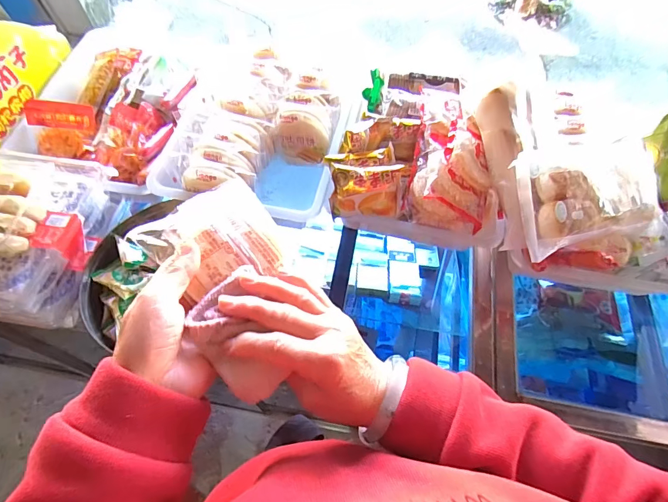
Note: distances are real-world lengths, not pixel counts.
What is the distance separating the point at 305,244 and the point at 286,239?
39mm

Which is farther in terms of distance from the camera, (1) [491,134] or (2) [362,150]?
(2) [362,150]

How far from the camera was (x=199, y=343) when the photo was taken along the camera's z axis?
27.5 cm

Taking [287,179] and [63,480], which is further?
[287,179]

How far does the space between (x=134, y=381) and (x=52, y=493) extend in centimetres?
6.4

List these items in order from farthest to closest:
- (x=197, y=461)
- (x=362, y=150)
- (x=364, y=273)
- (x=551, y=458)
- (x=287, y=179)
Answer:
(x=197, y=461) > (x=364, y=273) > (x=287, y=179) > (x=362, y=150) > (x=551, y=458)

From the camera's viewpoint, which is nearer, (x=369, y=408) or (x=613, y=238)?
(x=369, y=408)

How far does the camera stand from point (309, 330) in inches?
10.88

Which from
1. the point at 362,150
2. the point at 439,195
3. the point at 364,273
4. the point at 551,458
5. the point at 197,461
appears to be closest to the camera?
the point at 551,458

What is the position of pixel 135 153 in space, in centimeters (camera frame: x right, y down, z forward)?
(-29.1, -14.3, 57.8)

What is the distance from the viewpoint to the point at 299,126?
58.2cm

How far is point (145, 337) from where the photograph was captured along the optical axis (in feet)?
0.81

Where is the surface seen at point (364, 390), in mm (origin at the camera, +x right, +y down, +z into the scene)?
(22, 99, 279)

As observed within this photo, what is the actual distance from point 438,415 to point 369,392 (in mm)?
50

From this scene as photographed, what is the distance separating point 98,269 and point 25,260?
75 mm

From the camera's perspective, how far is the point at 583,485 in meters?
0.25

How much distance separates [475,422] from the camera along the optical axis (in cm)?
27.4

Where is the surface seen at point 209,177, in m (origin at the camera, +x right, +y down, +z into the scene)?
(-0.165, -0.097, 0.522)

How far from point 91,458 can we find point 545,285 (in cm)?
71.7

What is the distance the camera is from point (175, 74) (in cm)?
68.9

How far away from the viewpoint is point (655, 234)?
0.52m

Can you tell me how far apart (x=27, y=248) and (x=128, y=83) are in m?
0.35

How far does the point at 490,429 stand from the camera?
0.27 m
